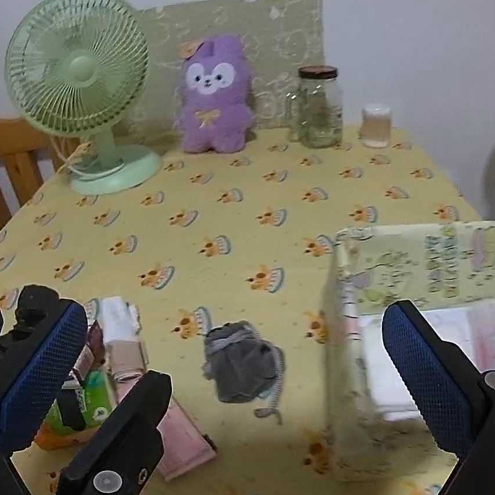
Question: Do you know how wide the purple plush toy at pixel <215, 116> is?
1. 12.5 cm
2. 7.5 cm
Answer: 1

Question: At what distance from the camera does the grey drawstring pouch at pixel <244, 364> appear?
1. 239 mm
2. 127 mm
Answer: 1

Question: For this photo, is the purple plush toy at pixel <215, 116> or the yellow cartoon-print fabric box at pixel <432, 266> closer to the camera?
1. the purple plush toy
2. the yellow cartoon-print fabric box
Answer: 2

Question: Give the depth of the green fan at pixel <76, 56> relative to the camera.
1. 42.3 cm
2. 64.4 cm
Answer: 1

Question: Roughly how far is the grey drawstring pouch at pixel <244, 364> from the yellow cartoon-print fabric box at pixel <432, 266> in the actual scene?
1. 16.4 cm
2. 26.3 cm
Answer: 1

